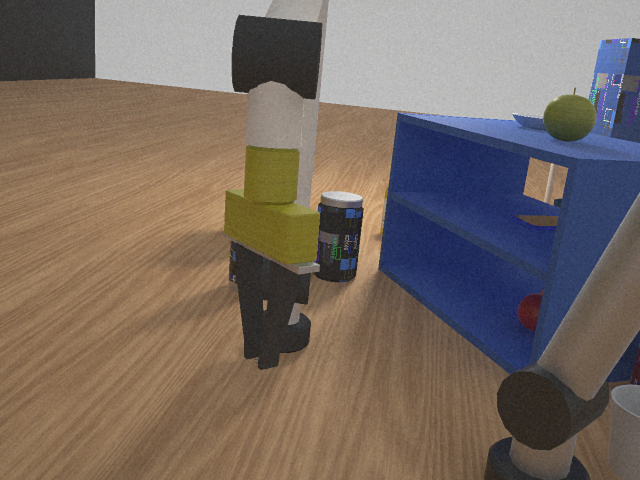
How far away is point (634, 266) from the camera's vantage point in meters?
0.50

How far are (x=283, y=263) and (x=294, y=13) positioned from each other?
0.21 metres

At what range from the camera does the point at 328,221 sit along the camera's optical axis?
1.11 meters

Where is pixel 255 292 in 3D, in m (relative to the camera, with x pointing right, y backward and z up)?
(-0.059, -0.582, -0.048)

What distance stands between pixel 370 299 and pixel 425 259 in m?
0.22

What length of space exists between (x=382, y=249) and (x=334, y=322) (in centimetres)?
28.9

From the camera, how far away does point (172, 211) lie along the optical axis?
1.51 metres

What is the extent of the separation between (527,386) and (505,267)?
2.454ft

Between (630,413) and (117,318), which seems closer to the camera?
(630,413)

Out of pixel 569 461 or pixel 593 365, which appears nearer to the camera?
pixel 593 365

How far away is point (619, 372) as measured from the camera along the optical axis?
864 millimetres

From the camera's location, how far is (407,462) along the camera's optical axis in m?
0.65

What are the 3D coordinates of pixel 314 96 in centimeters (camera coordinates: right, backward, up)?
(-0.4, -51.0, 11.4)

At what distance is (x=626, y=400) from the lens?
687 millimetres

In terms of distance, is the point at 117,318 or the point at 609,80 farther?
the point at 609,80

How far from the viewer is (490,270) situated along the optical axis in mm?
1255

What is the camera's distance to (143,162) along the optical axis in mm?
2076
